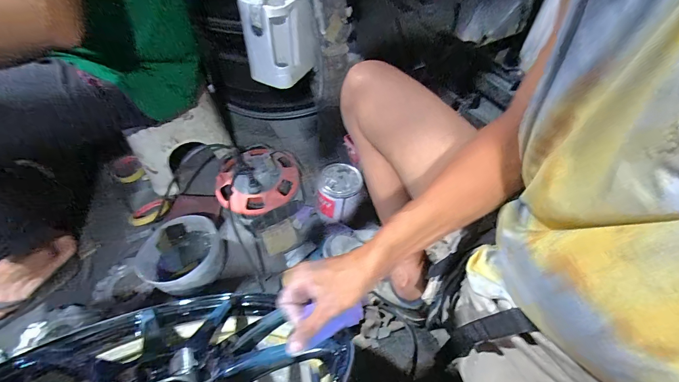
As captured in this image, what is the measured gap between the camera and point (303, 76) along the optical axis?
669mm

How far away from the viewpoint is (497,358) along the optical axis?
38.1 cm

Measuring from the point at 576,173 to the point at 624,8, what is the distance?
0.356 feet

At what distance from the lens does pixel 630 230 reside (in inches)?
7.49

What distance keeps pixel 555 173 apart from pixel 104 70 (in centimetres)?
67.3

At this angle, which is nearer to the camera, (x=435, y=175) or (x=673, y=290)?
(x=673, y=290)

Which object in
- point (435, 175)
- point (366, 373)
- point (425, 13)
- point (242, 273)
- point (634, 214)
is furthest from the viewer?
point (425, 13)

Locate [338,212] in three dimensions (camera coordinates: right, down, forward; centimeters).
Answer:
(-0.3, 5.1, 74.3)

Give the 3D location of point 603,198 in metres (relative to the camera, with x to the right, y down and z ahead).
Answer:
(0.176, 0.005, 0.212)

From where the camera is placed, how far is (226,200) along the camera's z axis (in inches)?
28.81

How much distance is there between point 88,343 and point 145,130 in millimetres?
434

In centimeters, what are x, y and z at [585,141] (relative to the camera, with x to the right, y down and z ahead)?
(17.9, -3.6, 23.1)

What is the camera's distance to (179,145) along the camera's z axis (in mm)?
744

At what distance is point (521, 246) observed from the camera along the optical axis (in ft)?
0.92

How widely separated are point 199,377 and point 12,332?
1.701 feet

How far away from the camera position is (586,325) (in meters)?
0.22

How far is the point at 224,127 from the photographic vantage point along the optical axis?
82.5 centimetres

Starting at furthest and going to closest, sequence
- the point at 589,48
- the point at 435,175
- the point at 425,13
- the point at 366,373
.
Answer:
the point at 425,13
the point at 366,373
the point at 435,175
the point at 589,48

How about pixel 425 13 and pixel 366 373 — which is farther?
pixel 425 13

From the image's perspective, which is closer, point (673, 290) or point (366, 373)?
point (673, 290)

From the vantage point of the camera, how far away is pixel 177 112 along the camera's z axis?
27.30 inches

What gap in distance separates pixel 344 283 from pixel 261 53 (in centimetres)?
45.7

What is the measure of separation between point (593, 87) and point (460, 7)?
1.08m
